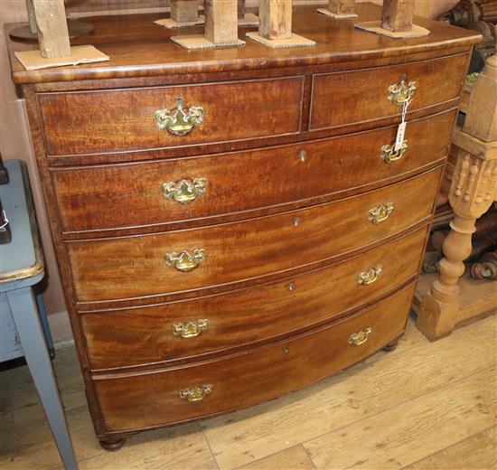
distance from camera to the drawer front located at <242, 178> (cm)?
193.4 centimeters
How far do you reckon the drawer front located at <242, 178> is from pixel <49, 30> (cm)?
54.5 centimeters
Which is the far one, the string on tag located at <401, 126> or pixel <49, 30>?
The string on tag located at <401, 126>
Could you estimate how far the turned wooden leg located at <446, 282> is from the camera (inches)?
106.2 inches
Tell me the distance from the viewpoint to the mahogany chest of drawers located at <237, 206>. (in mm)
1966 millimeters
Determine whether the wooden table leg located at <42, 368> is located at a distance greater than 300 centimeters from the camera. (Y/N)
N
